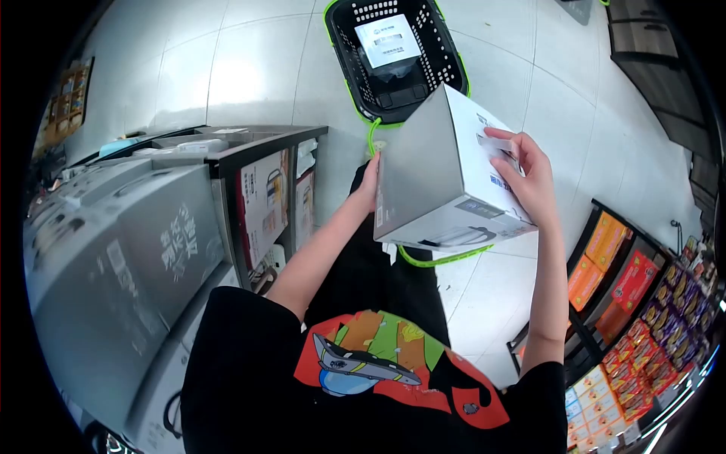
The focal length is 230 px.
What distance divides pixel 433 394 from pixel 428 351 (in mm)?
87

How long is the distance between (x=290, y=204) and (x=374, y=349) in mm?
617

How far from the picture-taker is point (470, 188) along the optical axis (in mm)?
216

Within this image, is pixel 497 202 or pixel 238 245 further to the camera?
pixel 238 245

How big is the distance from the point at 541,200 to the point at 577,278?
1.763 m

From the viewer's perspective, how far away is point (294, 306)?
310 millimetres

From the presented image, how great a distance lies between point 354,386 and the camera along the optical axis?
0.182 m

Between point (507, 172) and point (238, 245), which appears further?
point (238, 245)

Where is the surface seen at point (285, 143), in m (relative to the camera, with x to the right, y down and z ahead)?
(-0.277, -0.268, 0.602)

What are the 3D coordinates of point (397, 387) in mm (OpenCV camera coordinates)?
(17, 149, 192)

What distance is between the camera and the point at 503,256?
4.583 ft

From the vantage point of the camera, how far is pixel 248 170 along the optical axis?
0.433 m

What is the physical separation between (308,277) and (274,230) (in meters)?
0.390

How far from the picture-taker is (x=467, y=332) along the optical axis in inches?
73.36

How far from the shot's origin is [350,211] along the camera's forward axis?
403 millimetres

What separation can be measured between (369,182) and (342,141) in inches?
30.38

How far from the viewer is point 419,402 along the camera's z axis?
0.595 ft

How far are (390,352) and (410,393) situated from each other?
71mm

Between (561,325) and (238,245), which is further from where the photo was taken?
(238,245)

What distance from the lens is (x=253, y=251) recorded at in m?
0.522

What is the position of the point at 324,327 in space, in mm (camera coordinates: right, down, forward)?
(-69, 115, 267)
